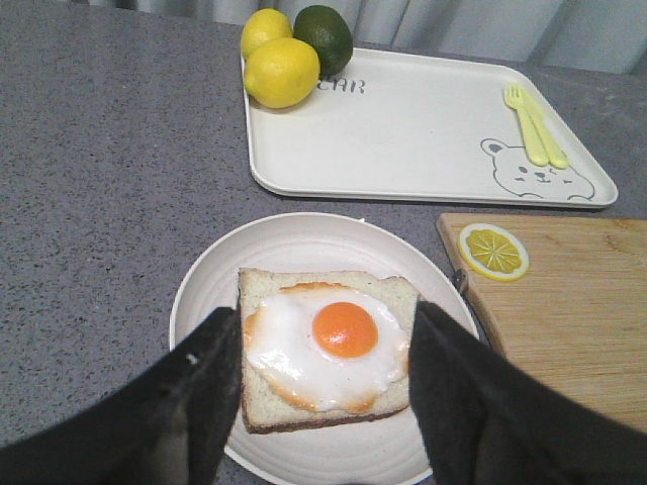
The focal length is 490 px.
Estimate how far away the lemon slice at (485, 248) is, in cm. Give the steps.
True size ≈ 5.9 cm
Edges: (459, 235), (528, 269)
Size in pixels = √((528 - 459)² + (269 - 235)²) = 77 px
Depth = focal length × true size / size in pixels = 490 × 5.9 / 77 = 37.5 cm
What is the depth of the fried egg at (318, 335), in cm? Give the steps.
True size ≈ 8.9 cm
Edges: (278, 292), (376, 398)
Size in pixels = √((376 - 278)² + (398 - 292)²) = 144 px
Depth = focal length × true size / size in pixels = 490 × 8.9 / 144 = 30.3 cm
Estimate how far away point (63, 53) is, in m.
0.51
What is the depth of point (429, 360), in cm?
10.4
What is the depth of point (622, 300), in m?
0.40
